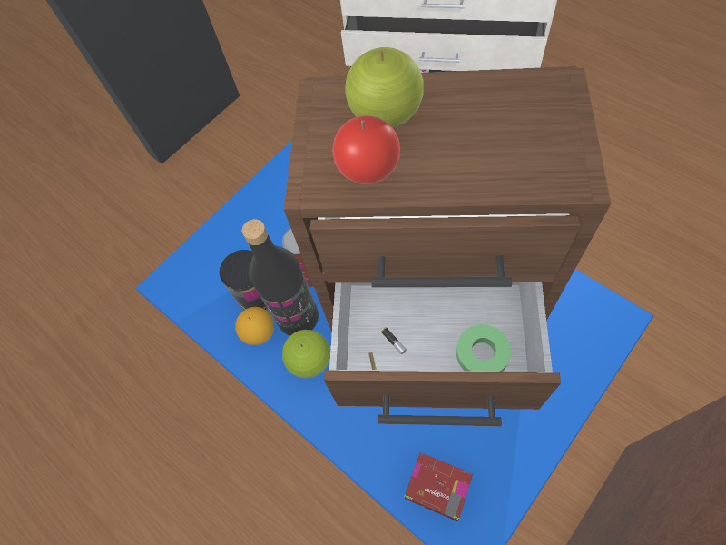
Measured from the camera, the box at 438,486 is 814 mm away.
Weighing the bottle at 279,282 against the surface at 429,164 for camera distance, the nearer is the surface at 429,164.
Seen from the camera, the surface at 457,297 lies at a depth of 800 mm.
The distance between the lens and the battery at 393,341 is 768 mm.
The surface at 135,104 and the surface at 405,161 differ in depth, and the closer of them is the surface at 405,161.
